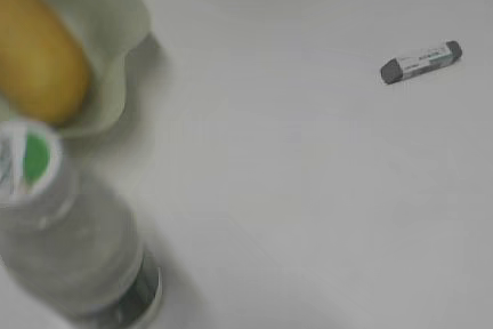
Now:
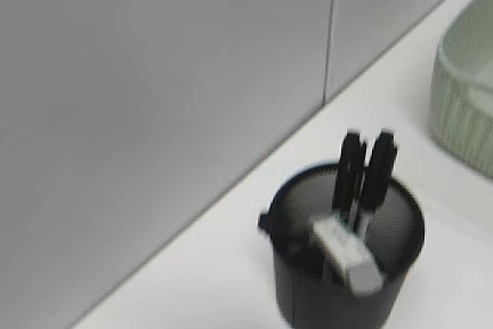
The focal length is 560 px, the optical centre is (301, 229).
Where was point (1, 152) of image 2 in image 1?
out of view
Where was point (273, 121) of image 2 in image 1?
out of view
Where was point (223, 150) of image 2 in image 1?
out of view
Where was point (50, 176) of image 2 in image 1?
out of view
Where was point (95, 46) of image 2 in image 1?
out of view
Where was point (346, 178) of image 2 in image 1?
out of view
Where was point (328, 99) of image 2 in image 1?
out of view
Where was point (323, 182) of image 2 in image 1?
out of view
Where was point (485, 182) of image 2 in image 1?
out of view
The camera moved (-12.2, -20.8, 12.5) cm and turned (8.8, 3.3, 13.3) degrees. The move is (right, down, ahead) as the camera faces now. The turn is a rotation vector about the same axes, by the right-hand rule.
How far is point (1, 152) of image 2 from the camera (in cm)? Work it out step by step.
Same point in image 1: out of view, so can't triangulate
Depth by eye ≈ 24.3 cm
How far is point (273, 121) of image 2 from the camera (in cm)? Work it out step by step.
Same point in image 1: out of view, so can't triangulate
Depth by eye ≈ 42.1 cm
